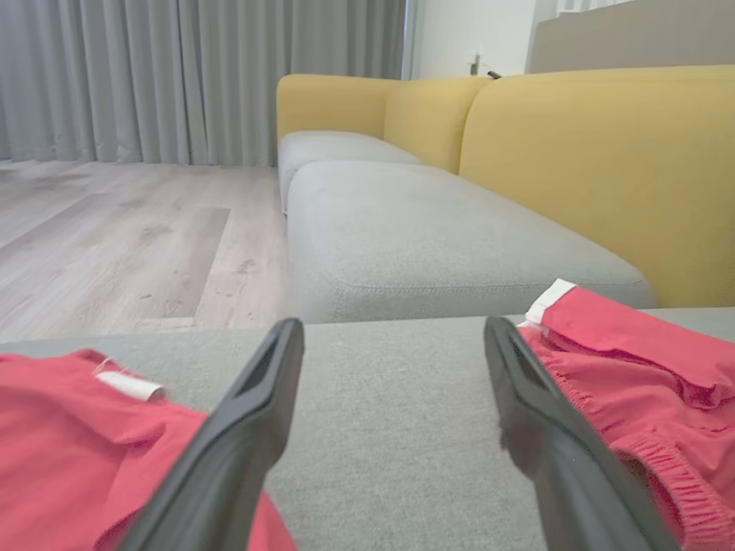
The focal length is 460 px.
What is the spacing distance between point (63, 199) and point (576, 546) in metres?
2.684

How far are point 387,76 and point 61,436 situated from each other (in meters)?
3.641

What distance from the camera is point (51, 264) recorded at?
1487mm

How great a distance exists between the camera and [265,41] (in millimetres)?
3244

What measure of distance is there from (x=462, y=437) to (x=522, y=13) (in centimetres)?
196.8

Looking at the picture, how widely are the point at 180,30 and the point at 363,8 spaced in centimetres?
125.5

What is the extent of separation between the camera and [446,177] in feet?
4.589

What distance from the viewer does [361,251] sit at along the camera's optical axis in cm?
69.1

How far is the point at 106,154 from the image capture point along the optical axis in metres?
3.287

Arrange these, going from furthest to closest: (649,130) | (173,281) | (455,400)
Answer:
(173,281)
(649,130)
(455,400)

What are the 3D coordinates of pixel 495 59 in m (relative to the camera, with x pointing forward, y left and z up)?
(2.005, -0.562, 0.952)

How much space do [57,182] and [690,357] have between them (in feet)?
10.016

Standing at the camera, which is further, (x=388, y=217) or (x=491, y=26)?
(x=491, y=26)

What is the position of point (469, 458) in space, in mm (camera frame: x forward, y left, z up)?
(251, -58, -104)

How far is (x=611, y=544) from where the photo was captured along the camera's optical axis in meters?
0.058

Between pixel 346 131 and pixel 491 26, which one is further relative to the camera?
pixel 346 131

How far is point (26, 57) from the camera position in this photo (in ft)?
9.845

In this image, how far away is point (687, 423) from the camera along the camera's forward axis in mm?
251

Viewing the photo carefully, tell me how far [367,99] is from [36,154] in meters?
2.318

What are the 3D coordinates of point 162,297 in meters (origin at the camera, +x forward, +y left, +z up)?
(1.309, 0.575, -0.063)

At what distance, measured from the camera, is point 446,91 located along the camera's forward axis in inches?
69.52

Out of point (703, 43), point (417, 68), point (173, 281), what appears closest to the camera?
point (703, 43)

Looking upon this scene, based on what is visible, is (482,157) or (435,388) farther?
(482,157)
